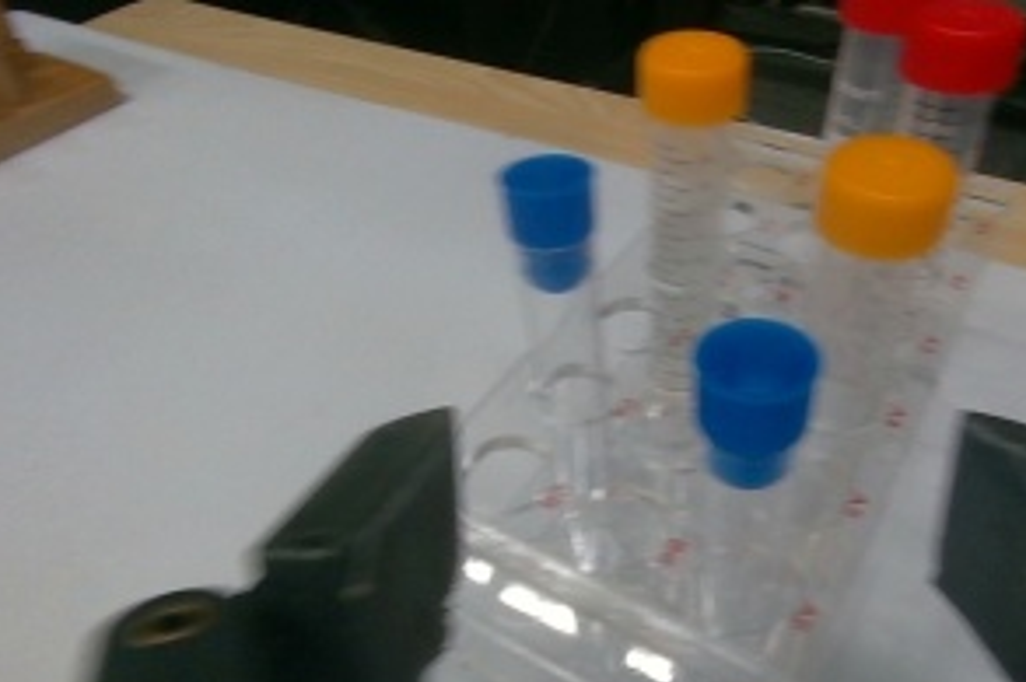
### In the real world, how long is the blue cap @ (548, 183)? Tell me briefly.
The real-world length of the blue cap @ (548, 183) comes to approximately 2 cm.

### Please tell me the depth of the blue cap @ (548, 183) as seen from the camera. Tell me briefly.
From the viewpoint of this photo, the blue cap @ (548, 183) is 12 cm away.

